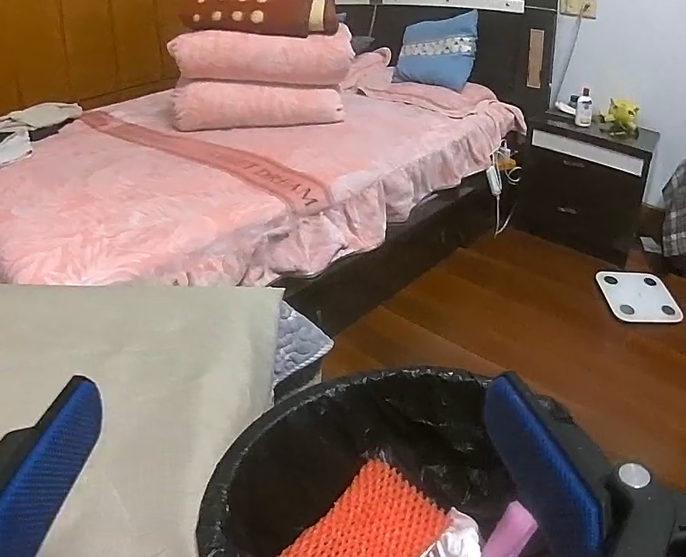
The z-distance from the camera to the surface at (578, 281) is 1.6 meters.
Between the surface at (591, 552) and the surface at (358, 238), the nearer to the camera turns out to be the surface at (591, 552).
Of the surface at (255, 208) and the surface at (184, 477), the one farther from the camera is the surface at (255, 208).
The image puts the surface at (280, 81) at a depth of 1.5 meters.
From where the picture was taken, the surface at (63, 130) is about 1.7 meters away.
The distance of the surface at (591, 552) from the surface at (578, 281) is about 1.7 meters.
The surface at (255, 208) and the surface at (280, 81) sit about 0.7 meters from each other.
